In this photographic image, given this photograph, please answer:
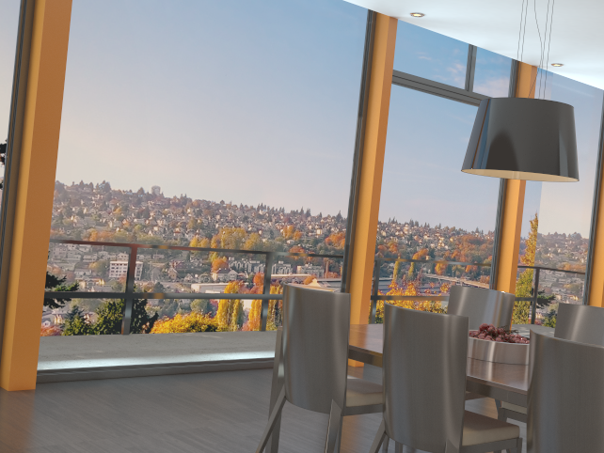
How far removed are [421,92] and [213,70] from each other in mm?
2401

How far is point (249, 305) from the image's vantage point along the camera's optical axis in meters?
6.88

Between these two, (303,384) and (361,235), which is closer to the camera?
(303,384)

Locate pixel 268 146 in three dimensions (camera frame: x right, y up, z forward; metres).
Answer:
(-0.27, 0.66, 6.88)

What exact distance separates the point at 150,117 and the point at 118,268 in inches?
44.4

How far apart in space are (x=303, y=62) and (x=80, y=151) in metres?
2.15

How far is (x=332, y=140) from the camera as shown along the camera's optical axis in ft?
24.1

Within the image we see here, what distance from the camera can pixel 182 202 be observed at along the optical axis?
6.40m

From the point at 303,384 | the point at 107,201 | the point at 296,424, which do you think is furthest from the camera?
the point at 107,201

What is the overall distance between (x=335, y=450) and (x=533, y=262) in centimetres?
559

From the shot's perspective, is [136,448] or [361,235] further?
[361,235]

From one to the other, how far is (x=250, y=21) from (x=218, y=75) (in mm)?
546

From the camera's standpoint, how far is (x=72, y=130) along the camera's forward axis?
5791 millimetres

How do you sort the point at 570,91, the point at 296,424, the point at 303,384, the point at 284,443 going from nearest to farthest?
the point at 303,384 → the point at 284,443 → the point at 296,424 → the point at 570,91

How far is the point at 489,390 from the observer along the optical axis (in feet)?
11.1

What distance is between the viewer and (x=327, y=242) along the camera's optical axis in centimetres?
739

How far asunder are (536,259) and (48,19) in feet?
20.3

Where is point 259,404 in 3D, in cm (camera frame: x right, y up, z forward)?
(-29, -121, 567)

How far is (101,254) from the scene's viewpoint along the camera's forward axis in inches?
236

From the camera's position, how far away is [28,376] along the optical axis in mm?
5519

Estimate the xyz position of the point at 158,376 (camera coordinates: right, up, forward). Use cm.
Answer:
(-107, -112, 629)

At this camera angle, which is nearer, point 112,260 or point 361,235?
point 112,260

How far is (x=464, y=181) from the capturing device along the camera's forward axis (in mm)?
8552
